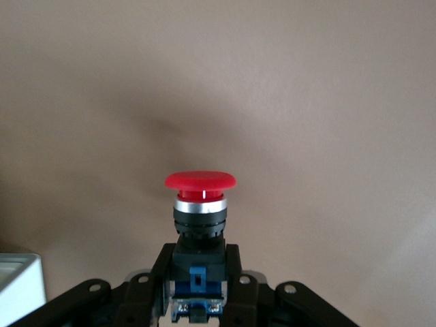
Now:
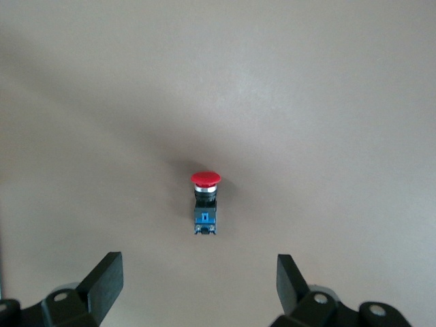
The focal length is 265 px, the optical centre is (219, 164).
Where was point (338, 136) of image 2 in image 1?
[421, 193]
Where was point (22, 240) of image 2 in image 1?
hidden
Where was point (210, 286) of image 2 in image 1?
out of view
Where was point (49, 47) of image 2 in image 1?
[101, 108]
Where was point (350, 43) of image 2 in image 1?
out of view
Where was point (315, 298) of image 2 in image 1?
on the gripper
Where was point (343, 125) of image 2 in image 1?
[427, 181]
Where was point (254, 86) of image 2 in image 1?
[332, 143]
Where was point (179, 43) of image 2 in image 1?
[250, 100]
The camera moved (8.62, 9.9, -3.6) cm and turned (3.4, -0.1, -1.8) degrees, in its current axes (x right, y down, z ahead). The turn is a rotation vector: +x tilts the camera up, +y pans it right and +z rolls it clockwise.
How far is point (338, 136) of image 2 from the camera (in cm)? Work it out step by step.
Match in image 1: (421, 193)
Lens distortion: small
Without the rotation = (421, 193) rotated by (-3.4, 0.1, 1.8) degrees = (422, 216)
Shift in x = 422 - 338 = 84 px
Pixels from centre = 422 - 219 = 203 px
Depth = (focal length * move right - pixels from centre * move ahead) / shift = (265 * 8.62 - 203 * (-3.6)) / 84 = (2284.3 - (-730.8)) / 84 = 3015.1 / 84 = 35.9 cm
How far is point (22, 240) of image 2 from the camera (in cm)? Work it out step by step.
Match in image 1: hidden, so can't triangulate
Depth ≈ 38.1 cm
